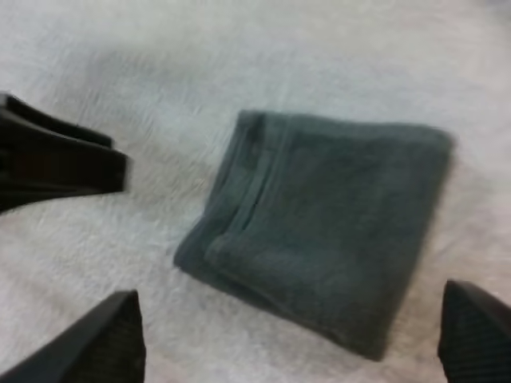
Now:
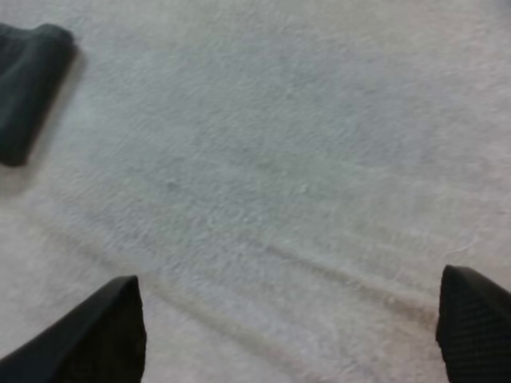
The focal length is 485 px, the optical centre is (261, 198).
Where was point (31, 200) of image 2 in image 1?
out of view
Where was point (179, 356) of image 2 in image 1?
out of view
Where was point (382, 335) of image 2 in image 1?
out of view
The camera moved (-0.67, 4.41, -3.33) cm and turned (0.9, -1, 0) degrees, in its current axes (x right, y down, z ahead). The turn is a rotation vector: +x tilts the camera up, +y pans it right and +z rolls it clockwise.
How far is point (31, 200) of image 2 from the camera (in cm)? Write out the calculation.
In image 1: out of view, so can't triangulate
Depth by eye ~ 48.3 cm
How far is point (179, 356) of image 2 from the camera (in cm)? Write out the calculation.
In image 1: out of view, so can't triangulate
Depth by eye ~ 38.3 cm
